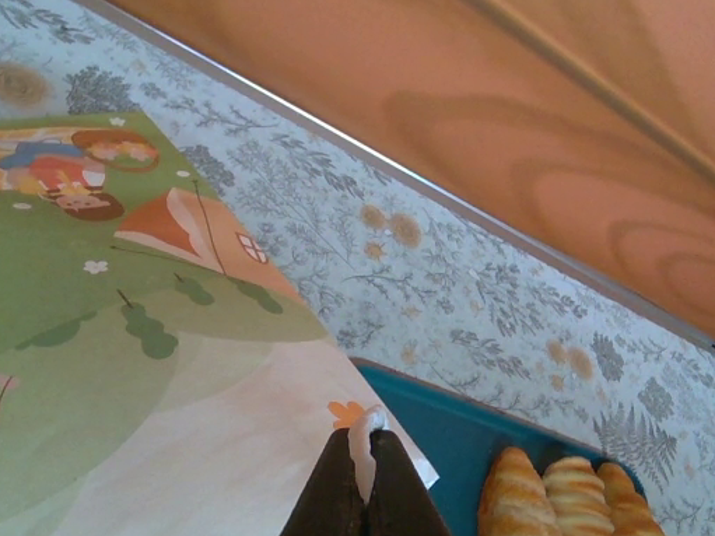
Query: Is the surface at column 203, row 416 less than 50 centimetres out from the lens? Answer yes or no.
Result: Yes.
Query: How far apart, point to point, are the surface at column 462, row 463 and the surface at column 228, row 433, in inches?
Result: 11.1
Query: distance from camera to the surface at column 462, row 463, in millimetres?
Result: 465
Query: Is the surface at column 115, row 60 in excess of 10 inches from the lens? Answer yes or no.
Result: Yes.
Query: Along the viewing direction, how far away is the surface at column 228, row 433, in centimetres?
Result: 24.4
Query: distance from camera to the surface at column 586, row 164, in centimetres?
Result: 61.3
